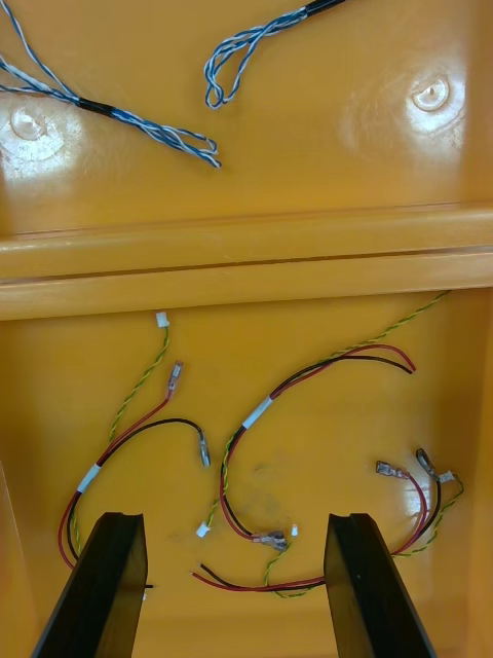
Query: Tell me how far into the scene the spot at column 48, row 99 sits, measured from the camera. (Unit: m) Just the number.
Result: 0.201
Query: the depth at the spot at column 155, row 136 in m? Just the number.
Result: 0.204
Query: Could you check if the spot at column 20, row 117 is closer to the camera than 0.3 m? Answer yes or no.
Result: yes
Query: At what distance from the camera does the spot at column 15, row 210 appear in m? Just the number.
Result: 0.215
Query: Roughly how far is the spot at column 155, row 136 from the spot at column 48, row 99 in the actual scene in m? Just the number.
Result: 0.057
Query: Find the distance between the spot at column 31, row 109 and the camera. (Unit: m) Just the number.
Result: 0.203
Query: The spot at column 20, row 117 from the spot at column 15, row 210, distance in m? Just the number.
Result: 0.046
